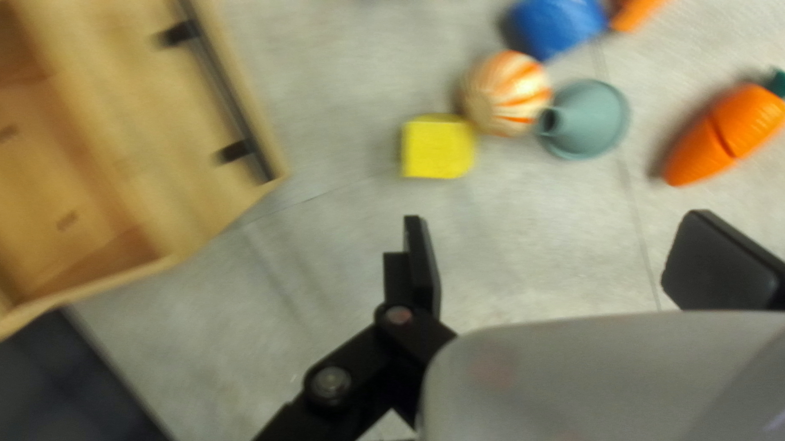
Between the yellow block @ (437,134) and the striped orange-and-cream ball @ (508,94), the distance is 5.8 cm.
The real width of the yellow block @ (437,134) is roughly 5.0 cm.
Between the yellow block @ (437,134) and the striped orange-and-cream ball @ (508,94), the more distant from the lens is the yellow block.
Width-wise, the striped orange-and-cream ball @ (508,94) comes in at 5.2 cm.
